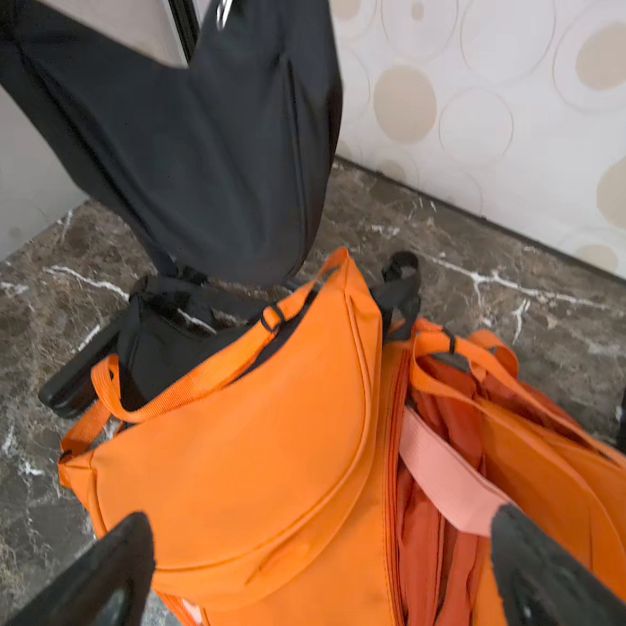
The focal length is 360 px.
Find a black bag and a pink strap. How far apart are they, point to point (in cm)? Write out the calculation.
Black bag: at (203, 147), depth ≈ 23.5 cm
Pink strap: at (465, 497), depth ≈ 26.3 cm
Gap in the image plane ≈ 28.9 cm
Depth gap = 26.3 − 23.5 = 2.8 cm
Total distance = √(gap in the image plane² + depth gap²) = √(28.9² + 2.8²) = 29.0 cm
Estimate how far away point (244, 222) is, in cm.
24.9
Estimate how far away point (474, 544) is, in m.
0.27
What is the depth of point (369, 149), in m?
0.64
